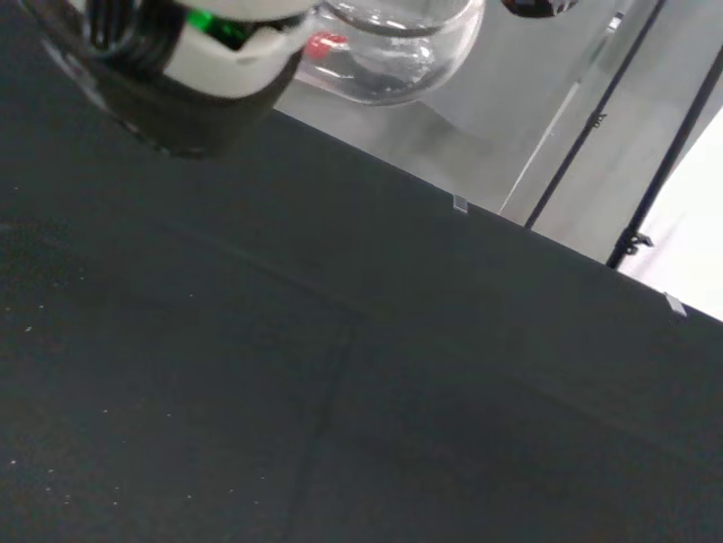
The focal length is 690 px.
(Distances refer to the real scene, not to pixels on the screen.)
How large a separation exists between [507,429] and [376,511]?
143mm

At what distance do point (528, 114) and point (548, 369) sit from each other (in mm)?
545

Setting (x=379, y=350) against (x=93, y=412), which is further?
(x=379, y=350)

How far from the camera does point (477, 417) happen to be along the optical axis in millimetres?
475

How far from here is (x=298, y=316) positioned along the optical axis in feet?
1.585

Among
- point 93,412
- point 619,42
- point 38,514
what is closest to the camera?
point 38,514

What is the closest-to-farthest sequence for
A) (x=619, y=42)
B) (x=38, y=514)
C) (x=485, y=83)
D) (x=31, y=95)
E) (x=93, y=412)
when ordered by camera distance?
1. (x=38, y=514)
2. (x=93, y=412)
3. (x=31, y=95)
4. (x=485, y=83)
5. (x=619, y=42)

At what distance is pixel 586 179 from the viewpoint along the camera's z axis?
2034 mm

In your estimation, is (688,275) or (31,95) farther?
(688,275)

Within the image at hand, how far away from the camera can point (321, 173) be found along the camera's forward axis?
696 millimetres

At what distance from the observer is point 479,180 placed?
3.559 ft

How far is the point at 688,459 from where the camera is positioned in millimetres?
544

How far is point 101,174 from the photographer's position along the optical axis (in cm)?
52.4

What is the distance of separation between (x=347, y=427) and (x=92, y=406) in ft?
0.472

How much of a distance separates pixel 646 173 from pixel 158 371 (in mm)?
1888

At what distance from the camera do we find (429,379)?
48.7 cm

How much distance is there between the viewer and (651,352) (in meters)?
0.677

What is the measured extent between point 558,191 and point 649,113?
0.317 meters

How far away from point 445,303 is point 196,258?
0.704ft

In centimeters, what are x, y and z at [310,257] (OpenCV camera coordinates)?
(-4.4, -1.2, 55.4)

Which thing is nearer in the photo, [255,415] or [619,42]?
[255,415]

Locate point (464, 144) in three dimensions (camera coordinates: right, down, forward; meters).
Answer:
(0.154, -0.197, 1.060)

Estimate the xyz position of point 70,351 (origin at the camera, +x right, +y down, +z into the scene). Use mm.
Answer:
(-158, 42, 373)
